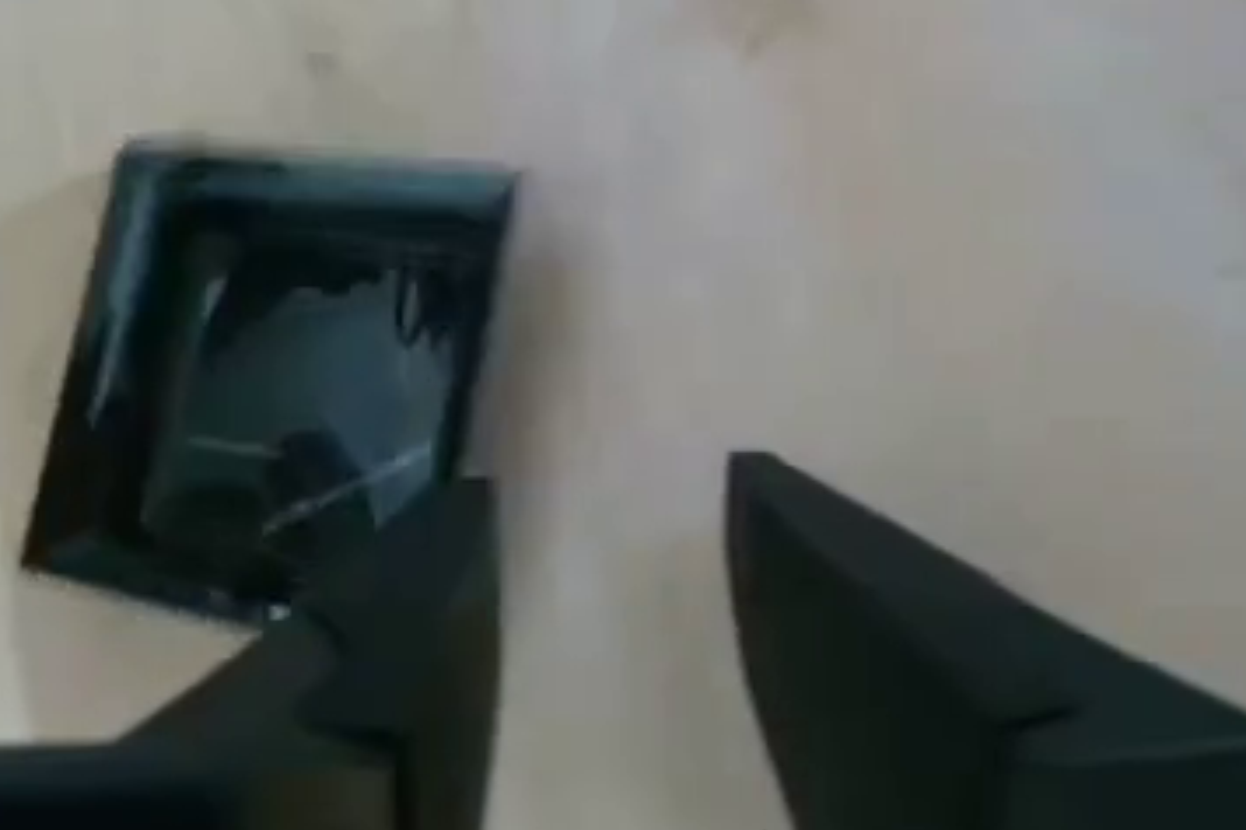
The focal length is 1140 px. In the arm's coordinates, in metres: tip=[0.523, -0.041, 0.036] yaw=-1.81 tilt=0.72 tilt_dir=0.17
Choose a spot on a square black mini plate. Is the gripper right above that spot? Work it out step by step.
Square black mini plate: at (271, 379)
Spot straight below the gripper: (667, 525)
Offset right in the picture ≈ -0.053 m
Offset up in the picture ≈ 0.021 m
Picture right, in the arm's axes = (cos(yaw), sin(yaw)) = (cos(-1.81), sin(-1.81)) = (-0.237, -0.972)
Picture up, in the arm's axes = (-sin(yaw), cos(yaw)) = (0.972, -0.237)
Move = offset right × picture right + offset up × picture up = -0.053 × (-0.237, -0.972) + 0.021 × (0.972, -0.237) = (0.033, 0.047) m
Goal = tip + move = (0.523, -0.041) + (0.033, 0.047) = (0.556, 0.006) m
Distance to move = √(0.033² + 0.047²) = 0.057 m
Lined up (within 0.02 m)? 0.057 ≥ 0.02, so no
